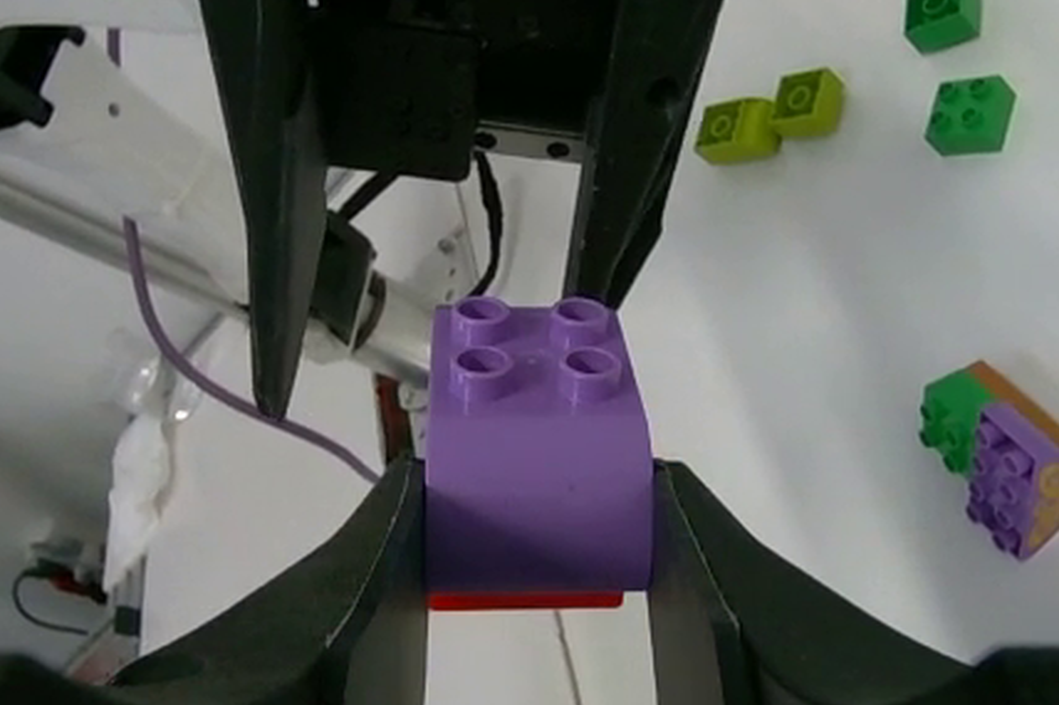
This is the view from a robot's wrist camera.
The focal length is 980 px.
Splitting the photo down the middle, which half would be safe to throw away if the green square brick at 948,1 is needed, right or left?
left
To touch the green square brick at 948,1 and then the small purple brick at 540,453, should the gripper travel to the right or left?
left
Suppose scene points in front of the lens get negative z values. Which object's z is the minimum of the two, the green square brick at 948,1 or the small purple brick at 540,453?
the green square brick
